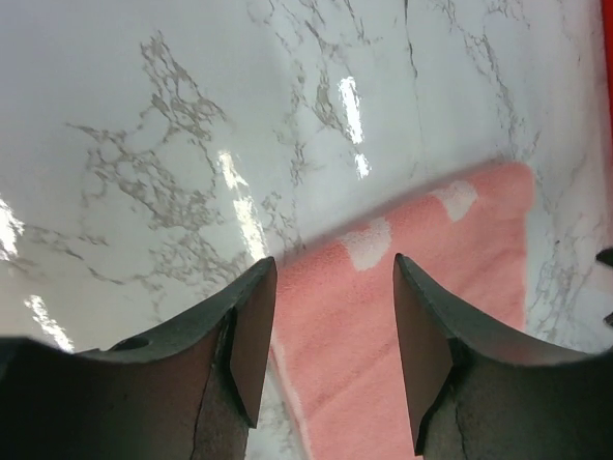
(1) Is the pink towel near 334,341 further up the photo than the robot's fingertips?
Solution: No.
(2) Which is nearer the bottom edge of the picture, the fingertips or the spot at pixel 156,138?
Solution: The fingertips.
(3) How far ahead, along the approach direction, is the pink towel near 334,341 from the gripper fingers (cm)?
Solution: 2.2 cm.
